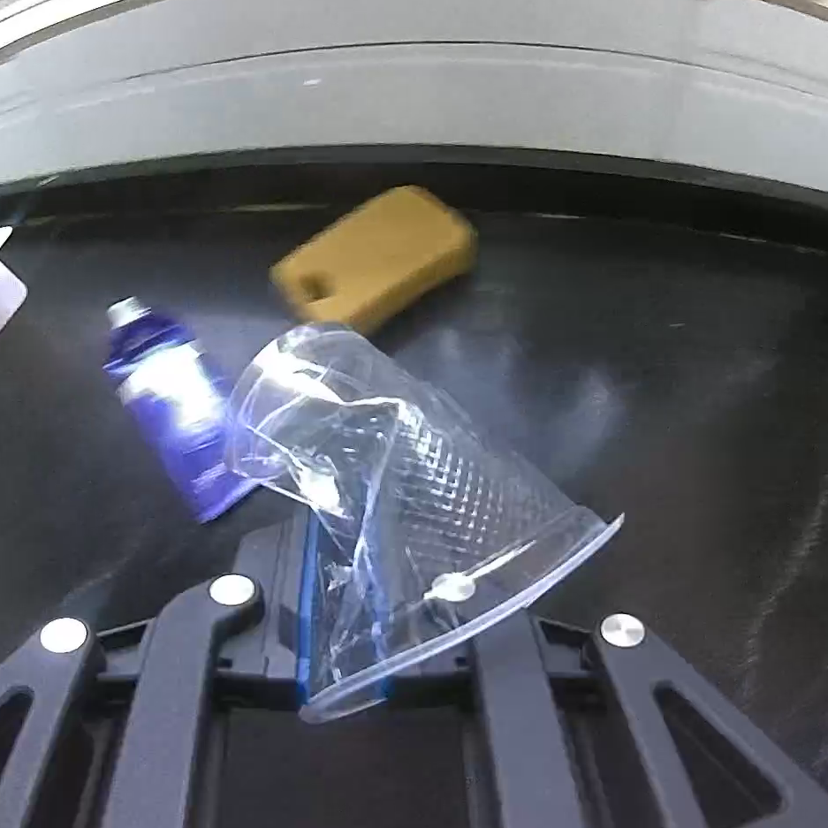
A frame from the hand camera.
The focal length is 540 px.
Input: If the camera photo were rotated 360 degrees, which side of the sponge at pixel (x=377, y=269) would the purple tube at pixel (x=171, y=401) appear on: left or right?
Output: left
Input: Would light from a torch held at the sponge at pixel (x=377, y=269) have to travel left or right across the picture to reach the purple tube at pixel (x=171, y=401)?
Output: left
